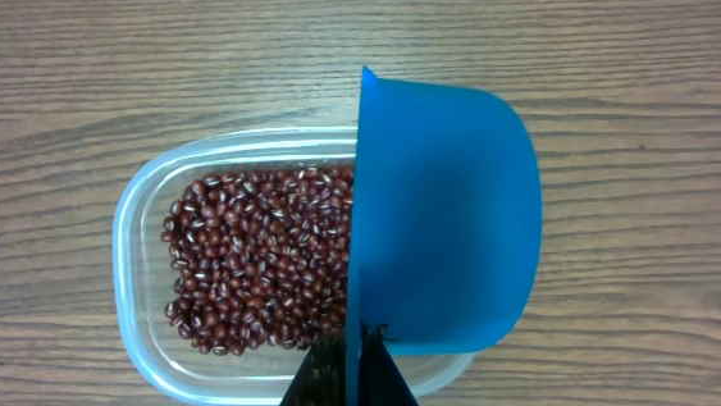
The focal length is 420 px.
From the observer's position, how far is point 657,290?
0.25 m

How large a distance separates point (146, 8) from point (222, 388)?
0.21 metres

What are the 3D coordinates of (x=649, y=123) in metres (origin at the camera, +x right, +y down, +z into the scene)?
(0.173, -0.048, 0.247)

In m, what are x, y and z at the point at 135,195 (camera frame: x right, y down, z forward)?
(-0.094, -0.003, 0.173)

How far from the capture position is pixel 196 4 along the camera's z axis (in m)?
0.24

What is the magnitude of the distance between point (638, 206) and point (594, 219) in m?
0.03

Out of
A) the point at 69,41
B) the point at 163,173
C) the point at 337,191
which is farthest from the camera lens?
the point at 69,41

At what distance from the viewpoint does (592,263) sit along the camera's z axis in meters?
0.25

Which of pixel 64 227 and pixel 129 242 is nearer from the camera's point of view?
pixel 129 242

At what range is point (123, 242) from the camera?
175 mm

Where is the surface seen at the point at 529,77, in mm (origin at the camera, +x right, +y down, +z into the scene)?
(100, -74, 245)

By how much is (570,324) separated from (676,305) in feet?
0.22

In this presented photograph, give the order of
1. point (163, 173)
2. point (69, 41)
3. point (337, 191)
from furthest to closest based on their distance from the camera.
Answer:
point (69, 41), point (337, 191), point (163, 173)

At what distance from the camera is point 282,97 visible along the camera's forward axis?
244mm

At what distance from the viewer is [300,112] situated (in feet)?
0.80

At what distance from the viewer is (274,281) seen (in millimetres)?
206

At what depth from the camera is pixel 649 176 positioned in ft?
0.82

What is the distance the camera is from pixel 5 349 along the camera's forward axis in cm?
25.1

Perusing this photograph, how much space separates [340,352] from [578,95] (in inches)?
9.11

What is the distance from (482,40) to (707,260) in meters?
0.19

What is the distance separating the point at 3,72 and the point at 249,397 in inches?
9.29

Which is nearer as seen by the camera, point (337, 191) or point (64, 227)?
point (337, 191)

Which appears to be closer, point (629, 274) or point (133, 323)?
point (133, 323)
